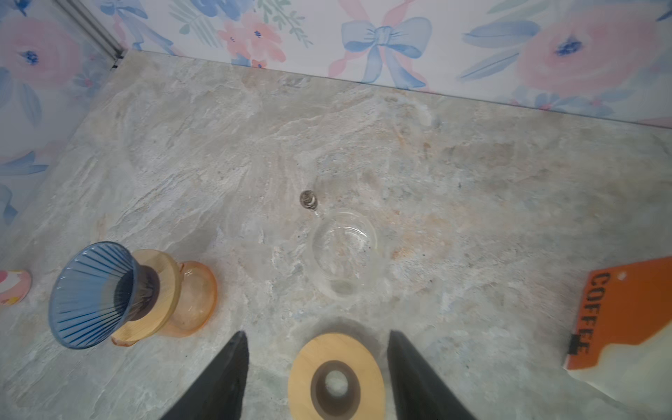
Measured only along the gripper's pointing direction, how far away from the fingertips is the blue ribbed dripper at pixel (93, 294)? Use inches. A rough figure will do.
Close to 5 inches.
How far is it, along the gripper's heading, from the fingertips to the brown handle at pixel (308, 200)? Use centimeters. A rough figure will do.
27 centimeters or so.
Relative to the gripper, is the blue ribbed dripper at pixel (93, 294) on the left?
yes
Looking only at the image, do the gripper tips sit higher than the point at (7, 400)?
Yes.
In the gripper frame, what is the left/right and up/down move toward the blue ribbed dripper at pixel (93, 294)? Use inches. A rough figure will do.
Shift 10 inches to the left and 4 inches down.
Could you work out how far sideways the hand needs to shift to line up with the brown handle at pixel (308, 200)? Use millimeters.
11 millimeters to the left, more or less.
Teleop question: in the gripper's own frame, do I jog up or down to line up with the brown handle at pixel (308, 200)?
For pointing at the brown handle at pixel (308, 200), the required vertical shift in the end effector's frame is down.
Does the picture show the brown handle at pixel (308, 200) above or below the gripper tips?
The brown handle at pixel (308, 200) appears above the gripper tips in the picture.
